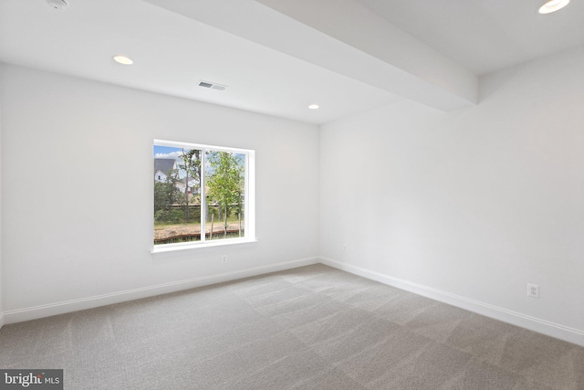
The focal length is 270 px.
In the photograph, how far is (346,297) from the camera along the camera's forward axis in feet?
11.6

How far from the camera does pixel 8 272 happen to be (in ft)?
9.14

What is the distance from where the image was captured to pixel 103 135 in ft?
10.6

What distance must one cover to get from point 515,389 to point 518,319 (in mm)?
1189

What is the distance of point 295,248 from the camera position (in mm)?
4934

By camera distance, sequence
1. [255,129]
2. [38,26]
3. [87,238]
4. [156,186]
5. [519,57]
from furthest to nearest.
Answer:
[255,129]
[156,186]
[87,238]
[519,57]
[38,26]

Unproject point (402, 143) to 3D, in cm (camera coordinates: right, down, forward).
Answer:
(158, -73, 387)

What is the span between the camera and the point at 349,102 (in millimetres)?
3934

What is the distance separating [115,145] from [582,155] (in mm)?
4855

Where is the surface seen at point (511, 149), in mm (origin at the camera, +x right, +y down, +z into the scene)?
(2299, -478, 2840)

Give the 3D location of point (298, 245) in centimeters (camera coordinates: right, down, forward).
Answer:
(13, 92, 498)

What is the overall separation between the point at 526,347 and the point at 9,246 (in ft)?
16.6

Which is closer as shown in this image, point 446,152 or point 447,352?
point 447,352

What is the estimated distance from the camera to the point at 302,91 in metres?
3.47

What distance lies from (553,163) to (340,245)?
3009 millimetres

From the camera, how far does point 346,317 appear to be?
2.96 meters

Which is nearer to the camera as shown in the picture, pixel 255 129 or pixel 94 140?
pixel 94 140

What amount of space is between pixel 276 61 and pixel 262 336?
266cm

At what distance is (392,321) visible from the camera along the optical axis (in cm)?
286

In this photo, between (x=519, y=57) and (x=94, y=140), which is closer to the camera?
(x=519, y=57)

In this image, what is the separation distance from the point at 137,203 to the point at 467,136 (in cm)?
412

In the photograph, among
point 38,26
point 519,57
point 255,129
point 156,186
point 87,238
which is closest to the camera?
point 38,26

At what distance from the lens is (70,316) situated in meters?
2.95
